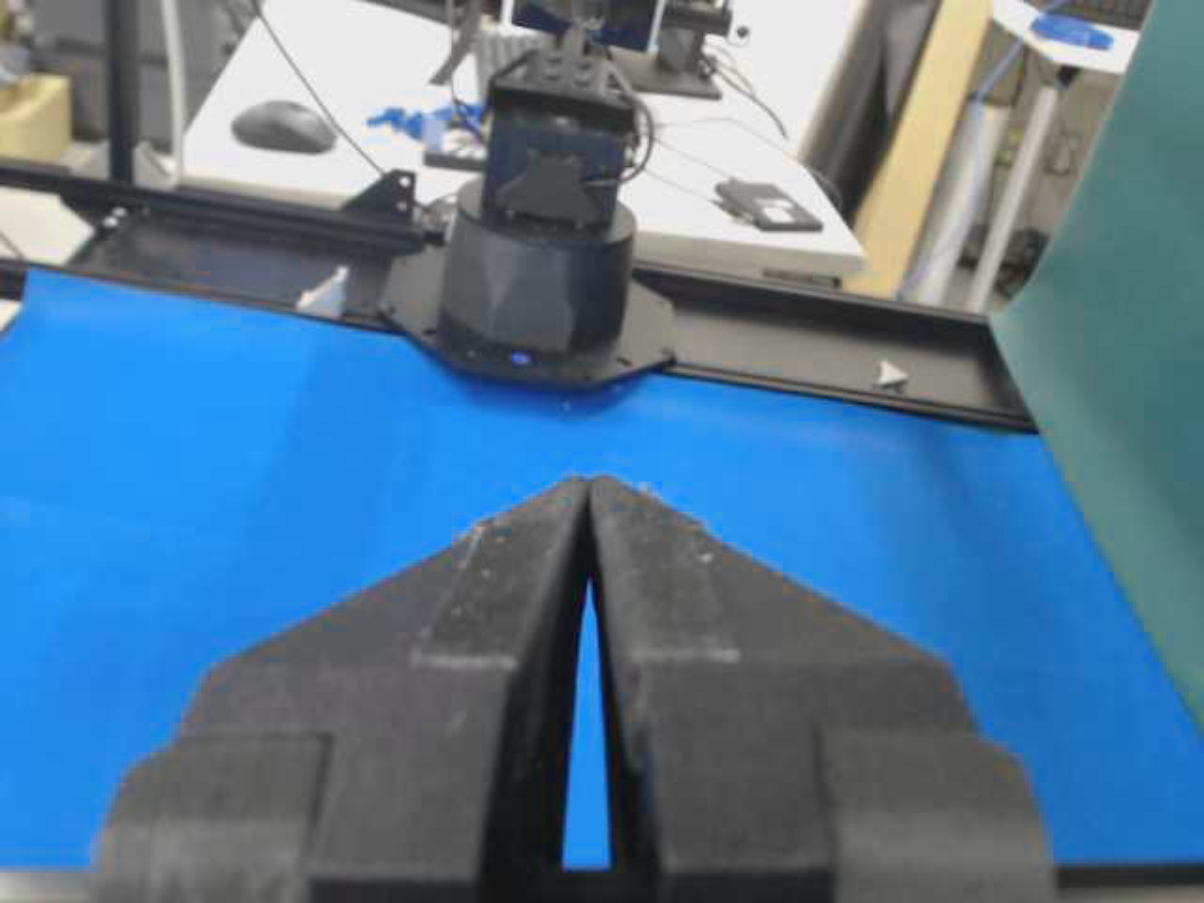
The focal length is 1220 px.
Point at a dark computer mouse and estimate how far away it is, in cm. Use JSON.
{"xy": [285, 126], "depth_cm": 113.1}
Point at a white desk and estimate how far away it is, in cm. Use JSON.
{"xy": [379, 85], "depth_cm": 130.2}
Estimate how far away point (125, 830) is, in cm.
7.4
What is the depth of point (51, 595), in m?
0.54
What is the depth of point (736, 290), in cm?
93.1
